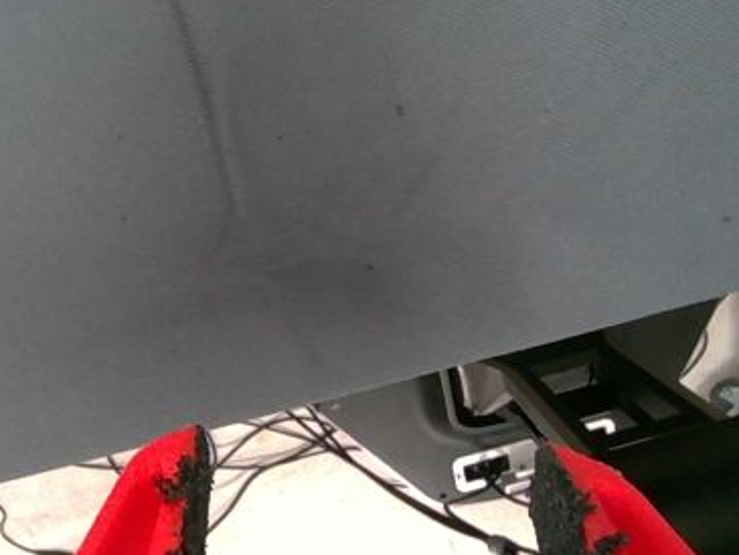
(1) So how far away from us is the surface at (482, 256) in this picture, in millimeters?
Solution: ~230 mm.
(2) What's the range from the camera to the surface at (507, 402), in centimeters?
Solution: ~90.4 cm.
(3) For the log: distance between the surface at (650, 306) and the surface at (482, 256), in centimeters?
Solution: ~5.9 cm.
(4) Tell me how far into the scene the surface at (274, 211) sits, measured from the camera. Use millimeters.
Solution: ~211 mm.
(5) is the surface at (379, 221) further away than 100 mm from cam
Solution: Yep.
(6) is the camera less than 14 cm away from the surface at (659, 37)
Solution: Nope.
